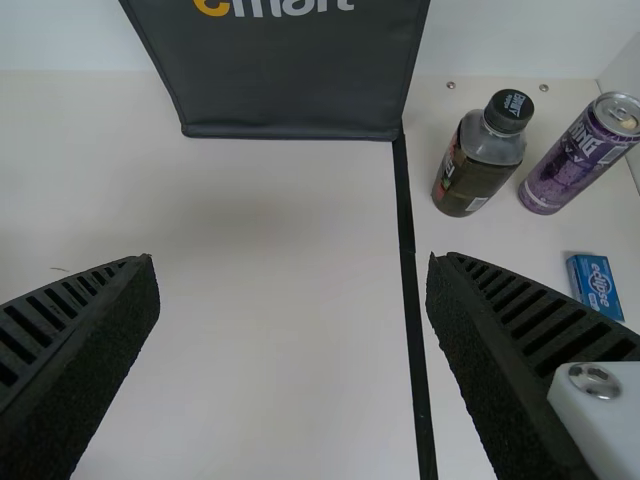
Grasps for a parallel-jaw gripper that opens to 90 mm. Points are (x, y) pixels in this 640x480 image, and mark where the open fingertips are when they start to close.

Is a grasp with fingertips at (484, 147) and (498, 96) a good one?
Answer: Yes

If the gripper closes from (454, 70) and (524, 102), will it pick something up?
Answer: No

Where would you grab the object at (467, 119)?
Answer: [[460, 114], [538, 145]]

